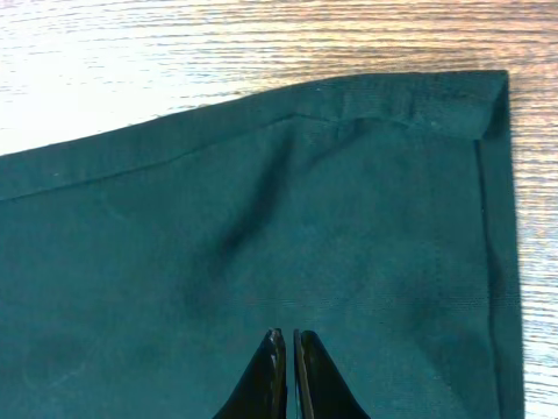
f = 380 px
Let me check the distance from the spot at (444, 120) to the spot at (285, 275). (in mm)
76 millimeters
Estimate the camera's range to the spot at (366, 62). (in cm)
12.8 centimeters
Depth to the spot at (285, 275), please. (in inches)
5.6 inches
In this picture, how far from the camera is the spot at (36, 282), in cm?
17.2 centimeters
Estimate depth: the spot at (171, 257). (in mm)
152 millimeters
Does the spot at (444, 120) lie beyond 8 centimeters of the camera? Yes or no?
Yes
